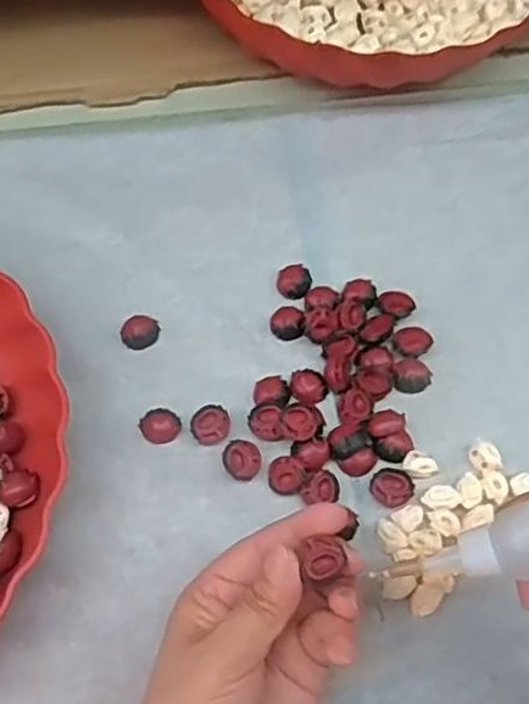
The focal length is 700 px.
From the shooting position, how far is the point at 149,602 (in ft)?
1.04

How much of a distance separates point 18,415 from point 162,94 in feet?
0.73

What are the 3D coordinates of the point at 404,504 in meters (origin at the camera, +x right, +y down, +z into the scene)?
(0.068, 0.076, 0.344)

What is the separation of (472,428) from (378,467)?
0.05m

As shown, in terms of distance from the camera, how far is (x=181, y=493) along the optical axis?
13.37 inches

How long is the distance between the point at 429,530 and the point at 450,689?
0.237 ft

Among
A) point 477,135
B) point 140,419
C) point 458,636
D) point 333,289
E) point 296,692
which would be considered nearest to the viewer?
point 296,692

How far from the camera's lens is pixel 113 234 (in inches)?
15.84

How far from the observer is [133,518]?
0.33m

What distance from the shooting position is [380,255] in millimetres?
412

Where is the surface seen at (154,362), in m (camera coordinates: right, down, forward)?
(-0.059, 0.006, 0.373)

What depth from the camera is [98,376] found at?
0.37 m

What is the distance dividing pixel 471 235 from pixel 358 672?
0.25m

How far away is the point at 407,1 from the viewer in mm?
467

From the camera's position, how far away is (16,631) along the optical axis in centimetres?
30.5

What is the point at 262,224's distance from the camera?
0.42 m

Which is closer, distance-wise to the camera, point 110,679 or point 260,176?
point 110,679

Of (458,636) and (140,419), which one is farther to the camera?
(140,419)

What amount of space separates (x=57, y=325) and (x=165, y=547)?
0.445 feet

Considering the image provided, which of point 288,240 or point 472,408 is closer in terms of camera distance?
point 472,408

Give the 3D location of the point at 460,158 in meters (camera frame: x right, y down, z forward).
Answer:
(0.116, -0.114, 0.447)

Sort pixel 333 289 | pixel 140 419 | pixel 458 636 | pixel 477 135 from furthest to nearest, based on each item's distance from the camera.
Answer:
pixel 477 135
pixel 333 289
pixel 140 419
pixel 458 636

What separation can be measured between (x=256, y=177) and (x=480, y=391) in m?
0.18
